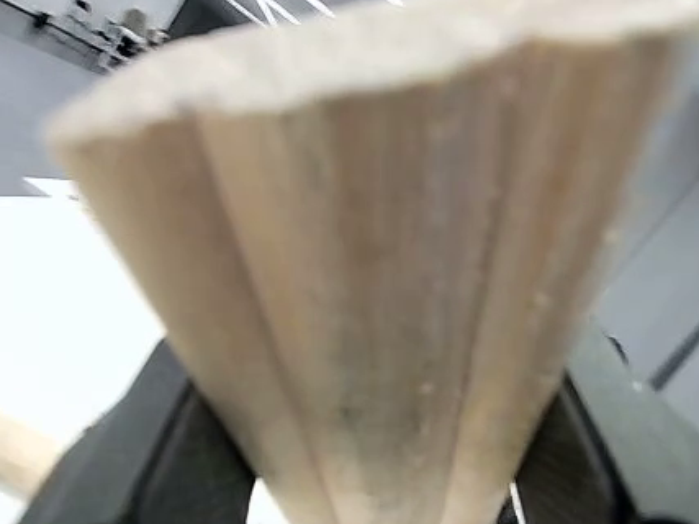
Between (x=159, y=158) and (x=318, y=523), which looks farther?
(x=318, y=523)

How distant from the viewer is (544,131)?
45 mm

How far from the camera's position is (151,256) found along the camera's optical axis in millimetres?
54

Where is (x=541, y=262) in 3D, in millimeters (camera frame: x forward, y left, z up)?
(52, -20, 0)

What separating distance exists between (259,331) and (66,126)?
2.8cm

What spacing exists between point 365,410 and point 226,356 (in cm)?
1.8

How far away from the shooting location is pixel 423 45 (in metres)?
0.045

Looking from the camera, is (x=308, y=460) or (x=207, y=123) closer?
(x=207, y=123)

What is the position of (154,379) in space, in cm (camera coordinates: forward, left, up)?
(6.5, 2.6, -1.6)

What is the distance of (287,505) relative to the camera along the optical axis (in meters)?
0.080

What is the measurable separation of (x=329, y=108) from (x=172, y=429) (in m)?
0.042

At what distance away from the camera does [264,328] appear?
0.057 meters

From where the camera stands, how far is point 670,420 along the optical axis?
5.7 centimetres

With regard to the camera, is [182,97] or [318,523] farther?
[318,523]

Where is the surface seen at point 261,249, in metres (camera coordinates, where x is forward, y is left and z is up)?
(0.051, 0.009, 0.001)

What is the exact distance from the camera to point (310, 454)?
68mm

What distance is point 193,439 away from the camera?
0.061 metres

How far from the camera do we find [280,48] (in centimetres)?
5.1

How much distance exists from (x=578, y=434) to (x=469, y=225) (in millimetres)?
29

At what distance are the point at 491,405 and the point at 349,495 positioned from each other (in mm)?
28
